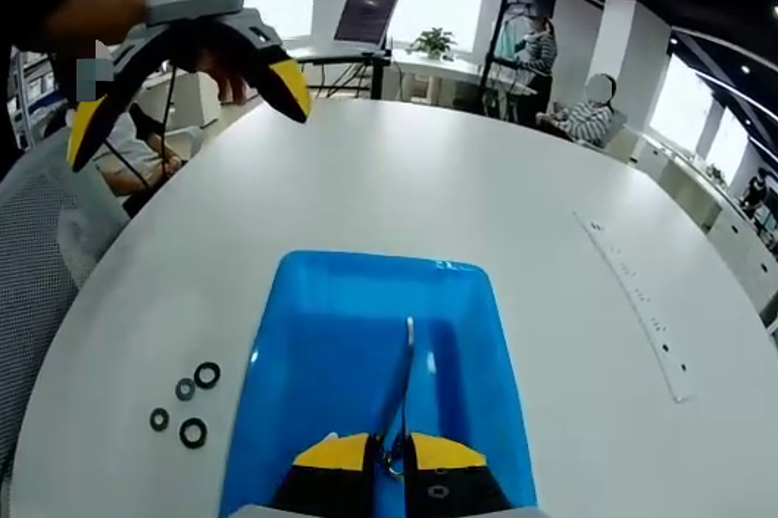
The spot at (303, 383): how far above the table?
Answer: It's 0.0 cm up.
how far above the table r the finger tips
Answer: I'd estimate 3.8 cm.
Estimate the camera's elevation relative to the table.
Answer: The camera is at 17.1 cm.
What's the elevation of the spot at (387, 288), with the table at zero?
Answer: Its height is 3.3 cm.
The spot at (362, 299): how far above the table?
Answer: It's 2.3 cm up.
